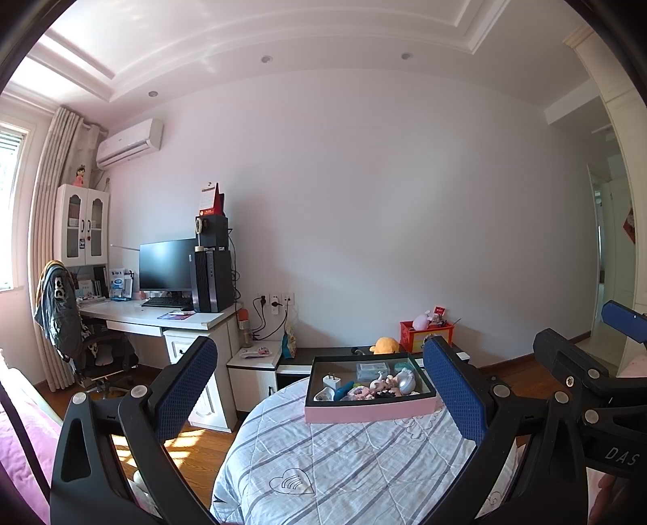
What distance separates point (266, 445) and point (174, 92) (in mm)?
2541

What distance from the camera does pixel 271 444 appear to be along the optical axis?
1.212 ft

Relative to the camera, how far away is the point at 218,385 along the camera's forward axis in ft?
3.89

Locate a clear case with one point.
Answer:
[372, 368]

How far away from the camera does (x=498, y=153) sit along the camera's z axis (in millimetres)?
1565

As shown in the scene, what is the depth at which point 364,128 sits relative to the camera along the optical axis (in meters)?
1.61

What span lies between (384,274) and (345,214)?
481mm

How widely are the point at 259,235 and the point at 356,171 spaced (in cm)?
79.9

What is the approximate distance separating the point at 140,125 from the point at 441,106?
8.522 feet

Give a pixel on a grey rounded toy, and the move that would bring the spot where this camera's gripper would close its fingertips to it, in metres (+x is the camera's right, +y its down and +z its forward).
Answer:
[405,379], offset (0.209, 0.235, 0.396)

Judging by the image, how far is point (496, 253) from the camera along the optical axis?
1.59 metres

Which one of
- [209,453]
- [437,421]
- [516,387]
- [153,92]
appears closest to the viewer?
[437,421]

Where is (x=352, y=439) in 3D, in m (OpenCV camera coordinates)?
(0.064, 0.326, 0.382)

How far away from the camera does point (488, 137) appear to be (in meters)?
1.56

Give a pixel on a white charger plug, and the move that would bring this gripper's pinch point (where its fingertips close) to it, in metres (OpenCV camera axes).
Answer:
(333, 380), offset (0.034, 0.233, 0.410)

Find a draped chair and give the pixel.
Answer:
(61, 311)

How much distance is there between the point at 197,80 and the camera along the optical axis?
147.7 cm

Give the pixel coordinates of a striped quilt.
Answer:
(344, 465)

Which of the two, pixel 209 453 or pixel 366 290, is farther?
pixel 366 290

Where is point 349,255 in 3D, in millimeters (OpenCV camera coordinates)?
(202, -67, 1634)

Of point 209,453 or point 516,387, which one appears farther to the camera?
point 516,387

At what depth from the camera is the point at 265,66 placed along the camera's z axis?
4.903 feet

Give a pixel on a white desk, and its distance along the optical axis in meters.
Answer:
(162, 324), 1.146 meters
